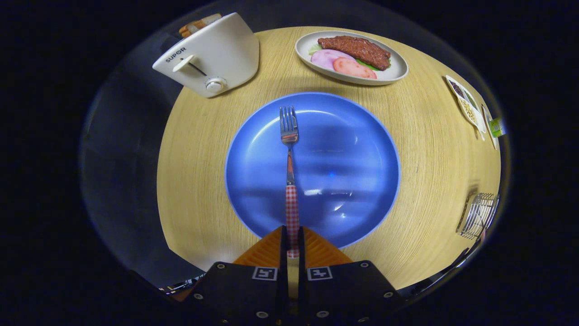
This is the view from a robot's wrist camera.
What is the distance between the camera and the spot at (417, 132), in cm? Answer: 15.9 centimeters
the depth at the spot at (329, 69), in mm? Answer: 160 millimeters
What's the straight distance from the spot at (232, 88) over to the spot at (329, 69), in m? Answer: 0.170 meters
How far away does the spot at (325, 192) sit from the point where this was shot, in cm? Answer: 17.7 centimeters
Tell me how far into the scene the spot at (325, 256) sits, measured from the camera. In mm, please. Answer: 82 millimeters
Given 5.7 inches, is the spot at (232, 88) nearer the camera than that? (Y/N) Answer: N
